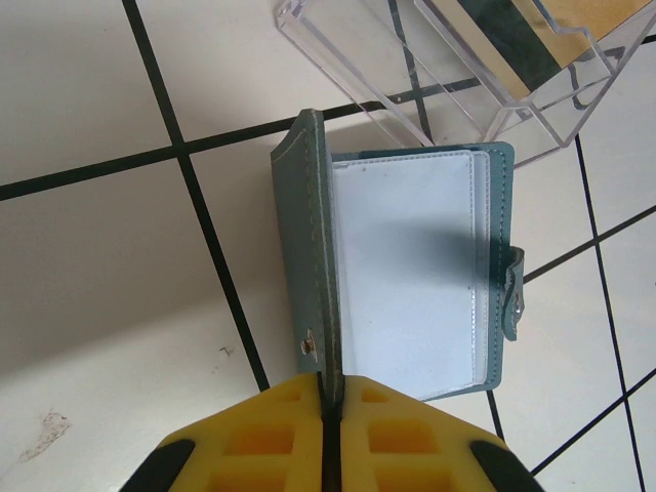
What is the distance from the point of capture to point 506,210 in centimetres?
15.6

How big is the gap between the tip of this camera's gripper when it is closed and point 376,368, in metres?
0.065

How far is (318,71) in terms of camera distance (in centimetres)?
15.3

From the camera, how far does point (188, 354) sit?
13.6cm

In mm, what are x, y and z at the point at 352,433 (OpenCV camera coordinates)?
(4, 30, 66)

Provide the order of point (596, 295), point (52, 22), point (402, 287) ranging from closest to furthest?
1. point (52, 22)
2. point (402, 287)
3. point (596, 295)

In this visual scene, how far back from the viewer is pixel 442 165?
5.77 inches

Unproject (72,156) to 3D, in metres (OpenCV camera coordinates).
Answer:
(-0.076, -0.028, 0.120)

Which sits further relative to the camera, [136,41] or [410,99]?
[410,99]

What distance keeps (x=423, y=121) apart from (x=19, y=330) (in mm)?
163

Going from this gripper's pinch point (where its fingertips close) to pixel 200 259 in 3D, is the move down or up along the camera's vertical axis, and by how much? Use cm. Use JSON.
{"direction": "up", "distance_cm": 3.0}

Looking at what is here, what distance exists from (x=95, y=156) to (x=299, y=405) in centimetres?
9.9

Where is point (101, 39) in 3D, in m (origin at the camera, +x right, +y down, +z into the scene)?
(-0.068, -0.064, 0.122)

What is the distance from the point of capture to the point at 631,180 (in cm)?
23.9

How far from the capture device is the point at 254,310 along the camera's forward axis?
145 mm

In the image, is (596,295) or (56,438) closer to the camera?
(56,438)

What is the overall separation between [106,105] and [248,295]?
7.6 cm

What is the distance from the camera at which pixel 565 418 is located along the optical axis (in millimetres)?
221

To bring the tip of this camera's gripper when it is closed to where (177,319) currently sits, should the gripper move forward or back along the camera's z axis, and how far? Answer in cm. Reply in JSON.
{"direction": "forward", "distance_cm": 4.1}

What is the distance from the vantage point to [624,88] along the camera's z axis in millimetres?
234

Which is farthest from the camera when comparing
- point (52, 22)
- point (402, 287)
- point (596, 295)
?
point (596, 295)

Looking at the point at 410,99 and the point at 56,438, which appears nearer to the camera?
the point at 56,438

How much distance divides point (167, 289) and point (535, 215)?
0.177 metres

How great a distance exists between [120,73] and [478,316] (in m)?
0.156

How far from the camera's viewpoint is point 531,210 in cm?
20.4

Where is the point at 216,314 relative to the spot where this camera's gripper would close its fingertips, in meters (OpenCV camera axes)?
(-0.039, -0.012, 0.046)

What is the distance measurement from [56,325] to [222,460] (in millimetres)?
90
